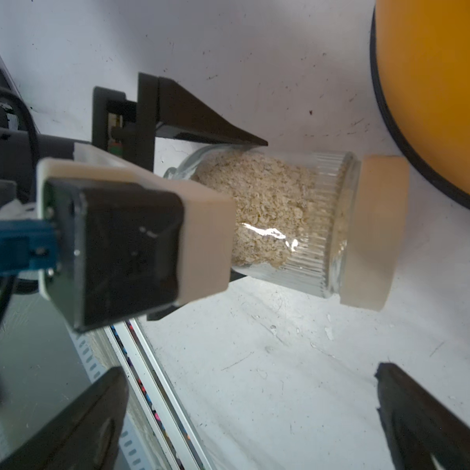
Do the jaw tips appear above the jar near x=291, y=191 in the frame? No.
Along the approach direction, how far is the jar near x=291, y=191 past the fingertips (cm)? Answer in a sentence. For the fingertips to be even with the jar near x=291, y=191, the arm must advance 6.9 cm.
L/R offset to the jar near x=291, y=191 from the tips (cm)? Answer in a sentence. Relative to the jaws, the side-to-side position of the jar near x=291, y=191 is 2.1 cm right.
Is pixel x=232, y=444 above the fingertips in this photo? No.
